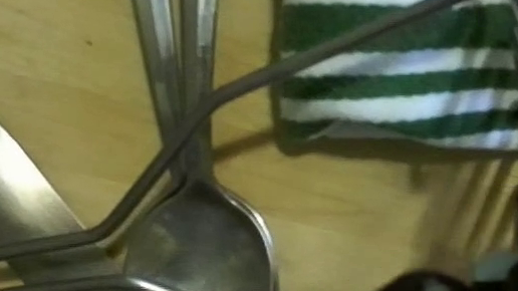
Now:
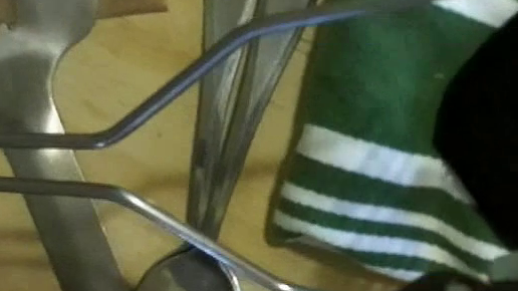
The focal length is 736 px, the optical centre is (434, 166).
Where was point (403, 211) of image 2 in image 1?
[459, 50]
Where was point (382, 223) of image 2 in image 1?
[436, 74]
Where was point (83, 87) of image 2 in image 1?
out of view
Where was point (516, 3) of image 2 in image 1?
out of view
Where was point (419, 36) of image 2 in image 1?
out of view
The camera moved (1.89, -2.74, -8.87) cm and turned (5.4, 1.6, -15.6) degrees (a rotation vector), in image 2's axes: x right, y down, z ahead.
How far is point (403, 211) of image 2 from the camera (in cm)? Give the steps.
Match in image 1: (459, 50)
Lens distortion: small
Without the rotation = (459, 50) rotated by (-5.4, -1.6, 15.6) degrees = (459, 128)
Parallax in y = 128 − 211 = -83 px
Pixels from centre = 128 − 166 = -38 px
Depth = (focal length × move down − pixels from centre × move ahead) / parallax = (736 × (-2.74) − (-38) × (-8.87)) / (-83) = (-2016.64 − 337.06) / (-83) = -2353.7 / (-83) = 28.4 cm
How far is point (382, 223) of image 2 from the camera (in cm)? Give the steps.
Match in image 1: (436, 74)
Lens distortion: small
Without the rotation = (436, 74) rotated by (-5.4, -1.6, 15.6) degrees = (431, 144)
Parallax in y = 144 − 223 = -79 px
Pixels from centre = 144 − 166 = -22 px
Depth = (focal length × move down − pixels from centre × move ahead) / parallax = (736 × (-2.74) − (-22) × (-8.87)) / (-79) = (-2016.64 − 195.14) / (-79) = -2211.78 / (-79) = 28.0 cm
